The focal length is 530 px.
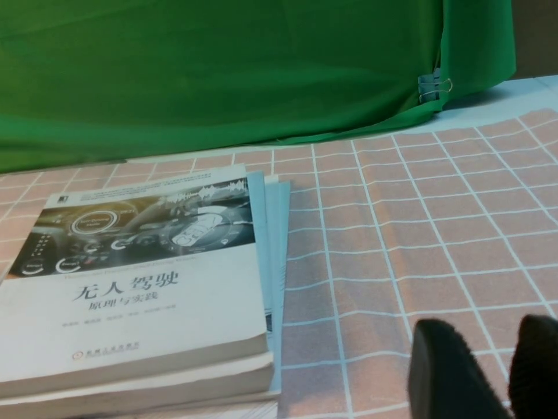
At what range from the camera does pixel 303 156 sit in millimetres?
592

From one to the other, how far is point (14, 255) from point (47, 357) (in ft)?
0.753

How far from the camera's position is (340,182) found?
52.1cm

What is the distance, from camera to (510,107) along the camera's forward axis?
620 millimetres

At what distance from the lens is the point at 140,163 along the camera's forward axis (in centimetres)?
63.4

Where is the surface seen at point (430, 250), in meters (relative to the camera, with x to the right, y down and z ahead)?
(0.117, 0.032, 0.403)

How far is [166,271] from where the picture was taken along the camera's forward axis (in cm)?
35.0

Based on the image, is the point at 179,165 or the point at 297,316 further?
the point at 179,165

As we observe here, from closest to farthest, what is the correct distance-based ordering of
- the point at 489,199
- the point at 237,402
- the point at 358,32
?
the point at 237,402, the point at 489,199, the point at 358,32

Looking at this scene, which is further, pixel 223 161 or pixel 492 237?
pixel 223 161

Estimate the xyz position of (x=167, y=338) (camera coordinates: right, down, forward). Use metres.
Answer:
(-0.062, 0.072, 0.293)

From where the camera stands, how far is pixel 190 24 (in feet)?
1.911

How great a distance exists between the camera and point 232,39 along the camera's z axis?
1.940 ft

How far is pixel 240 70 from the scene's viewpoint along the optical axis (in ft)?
2.003

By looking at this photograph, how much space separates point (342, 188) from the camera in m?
0.511

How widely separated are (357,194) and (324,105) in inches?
7.04

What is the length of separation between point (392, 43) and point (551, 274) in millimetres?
339

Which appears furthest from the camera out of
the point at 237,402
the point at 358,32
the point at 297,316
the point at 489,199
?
the point at 358,32

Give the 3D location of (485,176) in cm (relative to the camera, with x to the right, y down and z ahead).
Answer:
(19.1, -3.1, 48.8)

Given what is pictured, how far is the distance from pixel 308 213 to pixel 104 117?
30.6cm

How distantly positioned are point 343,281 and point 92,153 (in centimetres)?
40.1

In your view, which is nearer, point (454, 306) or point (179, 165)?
point (454, 306)

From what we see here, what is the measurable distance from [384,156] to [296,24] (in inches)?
6.95
